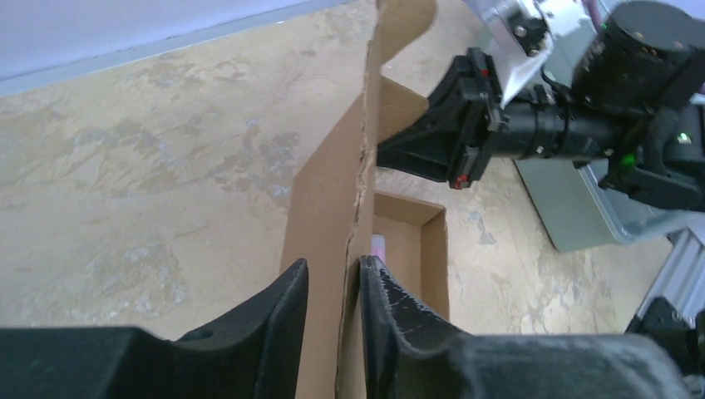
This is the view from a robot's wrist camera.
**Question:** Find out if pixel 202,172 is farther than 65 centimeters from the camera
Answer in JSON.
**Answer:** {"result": false}

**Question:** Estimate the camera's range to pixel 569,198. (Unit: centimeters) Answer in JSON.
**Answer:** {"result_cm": 51.0}

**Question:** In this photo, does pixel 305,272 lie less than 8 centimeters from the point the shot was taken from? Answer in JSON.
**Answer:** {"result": false}

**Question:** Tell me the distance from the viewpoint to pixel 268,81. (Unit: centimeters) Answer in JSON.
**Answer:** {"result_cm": 50.2}

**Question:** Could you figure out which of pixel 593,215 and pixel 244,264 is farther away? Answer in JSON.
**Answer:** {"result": "pixel 593,215"}

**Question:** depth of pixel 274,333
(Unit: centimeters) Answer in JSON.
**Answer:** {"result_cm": 7.6}

